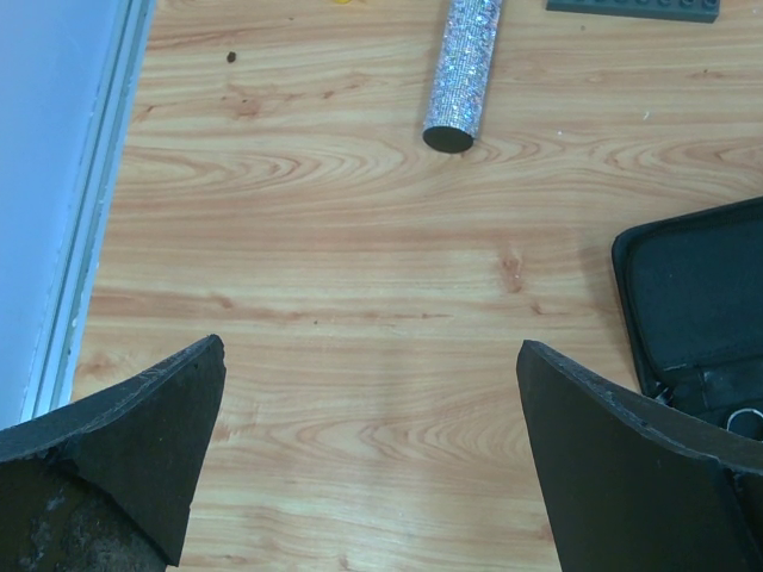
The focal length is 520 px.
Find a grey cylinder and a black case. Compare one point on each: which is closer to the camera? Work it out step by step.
Grey cylinder: pixel (452, 124), depth ≈ 36.2 cm
Black case: pixel (743, 274), depth ≈ 31.3 cm
Comparison: 31.3 < 36.2
Closer: black case
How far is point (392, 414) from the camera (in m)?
0.345
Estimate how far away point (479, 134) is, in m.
0.396
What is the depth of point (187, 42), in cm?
46.3
